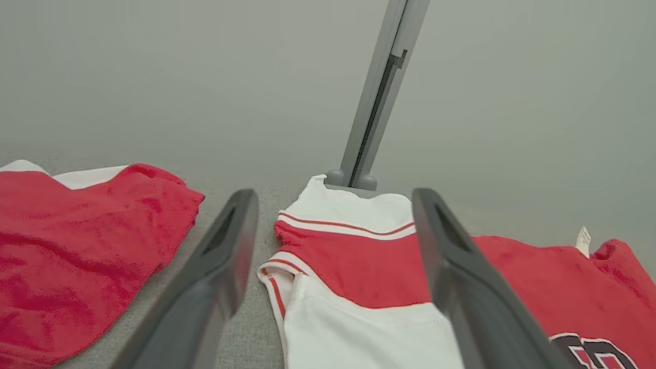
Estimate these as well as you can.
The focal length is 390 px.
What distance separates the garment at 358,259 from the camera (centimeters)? 32.0 cm.
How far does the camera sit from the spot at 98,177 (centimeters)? 31.9 cm.
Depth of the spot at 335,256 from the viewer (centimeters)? 31.6 cm.
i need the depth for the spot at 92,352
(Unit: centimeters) 20.4 cm.
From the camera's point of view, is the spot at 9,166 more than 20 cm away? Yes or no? Yes.
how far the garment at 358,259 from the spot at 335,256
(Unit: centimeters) 2.0 cm.
